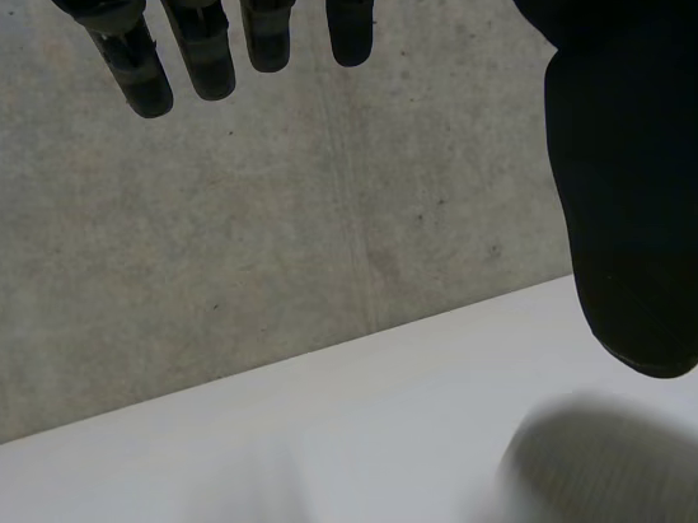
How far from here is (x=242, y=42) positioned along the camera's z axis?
2.021 feet

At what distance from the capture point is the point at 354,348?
70.5cm

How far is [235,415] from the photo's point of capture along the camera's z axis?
59.2cm

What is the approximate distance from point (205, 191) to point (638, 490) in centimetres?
55.3

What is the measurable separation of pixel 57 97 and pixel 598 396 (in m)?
0.672

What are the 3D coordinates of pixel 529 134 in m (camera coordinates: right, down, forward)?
(0.275, -0.194, 0.745)

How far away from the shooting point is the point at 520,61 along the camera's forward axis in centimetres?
71.7

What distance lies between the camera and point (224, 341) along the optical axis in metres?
0.690

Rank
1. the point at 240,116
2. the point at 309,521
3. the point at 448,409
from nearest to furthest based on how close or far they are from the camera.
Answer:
the point at 309,521, the point at 448,409, the point at 240,116

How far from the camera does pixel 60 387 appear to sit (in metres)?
0.649

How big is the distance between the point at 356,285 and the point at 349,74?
11.43 inches

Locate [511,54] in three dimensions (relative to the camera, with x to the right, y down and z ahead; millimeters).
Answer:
(237, -302, 711)

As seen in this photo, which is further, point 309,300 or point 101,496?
point 309,300

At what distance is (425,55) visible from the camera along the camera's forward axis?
679mm

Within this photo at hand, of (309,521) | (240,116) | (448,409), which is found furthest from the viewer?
(240,116)

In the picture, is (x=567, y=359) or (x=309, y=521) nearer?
(x=309, y=521)

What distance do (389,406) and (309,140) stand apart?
0.354m

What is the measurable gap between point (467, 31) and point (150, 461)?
26.39 inches

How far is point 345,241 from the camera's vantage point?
705 mm

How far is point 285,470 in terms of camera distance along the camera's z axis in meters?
0.473

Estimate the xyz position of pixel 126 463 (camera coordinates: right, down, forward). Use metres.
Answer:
(-0.236, 0.215, 0.540)

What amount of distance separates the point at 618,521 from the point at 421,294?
17.28 inches

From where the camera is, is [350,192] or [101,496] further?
[350,192]
